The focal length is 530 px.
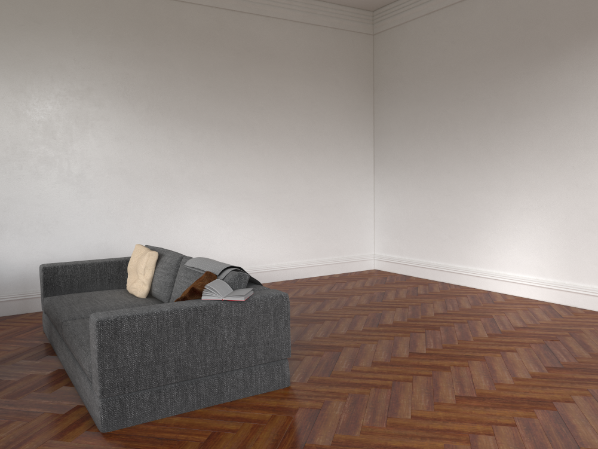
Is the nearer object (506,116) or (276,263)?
(506,116)

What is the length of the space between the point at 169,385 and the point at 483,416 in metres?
1.85

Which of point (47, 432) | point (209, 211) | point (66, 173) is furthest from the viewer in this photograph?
point (209, 211)

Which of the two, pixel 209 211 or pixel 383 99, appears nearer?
pixel 209 211

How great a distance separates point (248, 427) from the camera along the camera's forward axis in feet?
9.71

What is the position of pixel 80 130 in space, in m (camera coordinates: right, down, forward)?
(-2.50, -1.08, 6.08)

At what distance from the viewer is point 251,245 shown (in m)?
7.32

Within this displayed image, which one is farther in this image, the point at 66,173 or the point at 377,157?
the point at 377,157

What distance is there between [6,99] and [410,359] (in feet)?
16.1

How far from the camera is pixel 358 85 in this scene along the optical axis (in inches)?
321

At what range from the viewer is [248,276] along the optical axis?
3.58 meters

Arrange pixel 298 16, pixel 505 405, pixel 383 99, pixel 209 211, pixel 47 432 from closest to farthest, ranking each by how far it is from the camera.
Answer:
pixel 47 432, pixel 505 405, pixel 209 211, pixel 298 16, pixel 383 99

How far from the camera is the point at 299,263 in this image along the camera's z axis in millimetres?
7749

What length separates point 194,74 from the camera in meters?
6.77

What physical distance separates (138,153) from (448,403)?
473 cm

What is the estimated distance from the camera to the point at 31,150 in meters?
5.83

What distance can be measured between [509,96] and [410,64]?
1802 millimetres

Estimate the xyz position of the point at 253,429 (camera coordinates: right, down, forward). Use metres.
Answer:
(-0.25, 1.15, 2.94)

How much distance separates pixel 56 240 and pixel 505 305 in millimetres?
5080

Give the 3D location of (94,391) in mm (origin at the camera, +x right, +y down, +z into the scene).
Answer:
(-1184, 969, 3045)

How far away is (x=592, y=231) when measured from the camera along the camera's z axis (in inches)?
217

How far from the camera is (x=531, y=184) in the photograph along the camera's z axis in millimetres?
6094

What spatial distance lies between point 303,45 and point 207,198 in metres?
2.62
